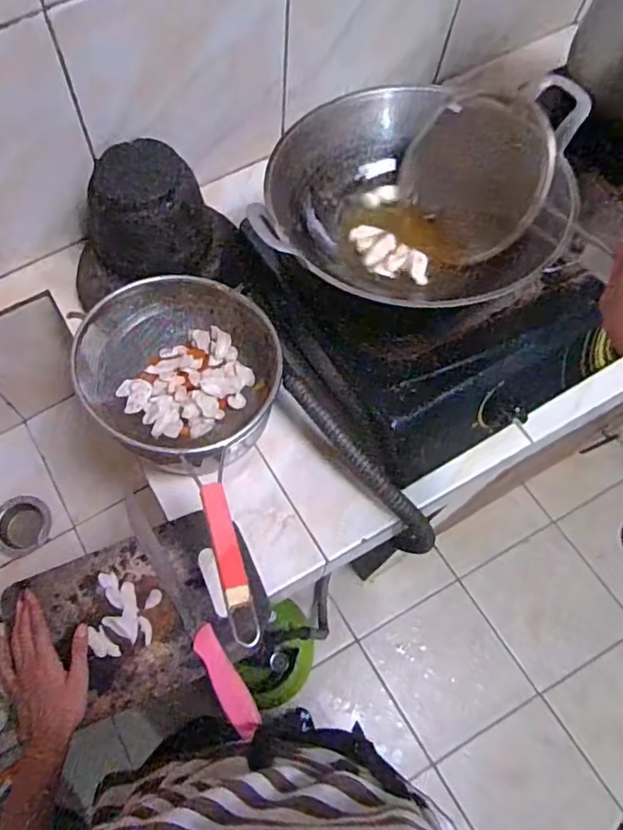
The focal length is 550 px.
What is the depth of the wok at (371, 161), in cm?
58.0
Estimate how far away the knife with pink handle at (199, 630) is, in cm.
59.1
